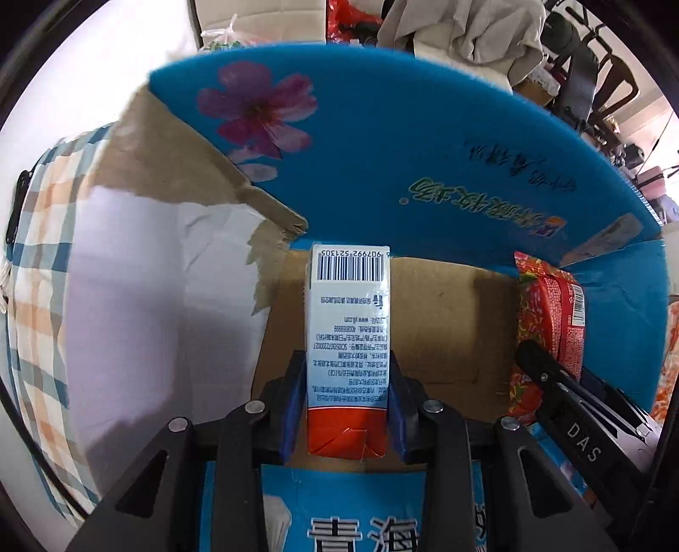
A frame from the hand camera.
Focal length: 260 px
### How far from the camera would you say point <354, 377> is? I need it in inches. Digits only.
3.7

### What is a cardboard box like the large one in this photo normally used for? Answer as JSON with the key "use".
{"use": "packing, storing or carrying goods"}

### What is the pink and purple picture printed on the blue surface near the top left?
A flower

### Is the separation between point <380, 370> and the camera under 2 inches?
no

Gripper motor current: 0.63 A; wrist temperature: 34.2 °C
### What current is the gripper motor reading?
The gripper motor current reads 0.63 A.

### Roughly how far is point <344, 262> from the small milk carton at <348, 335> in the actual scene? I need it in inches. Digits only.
1.0

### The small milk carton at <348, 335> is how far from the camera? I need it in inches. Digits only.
3.7

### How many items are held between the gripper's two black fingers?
The gripper is holding one item.

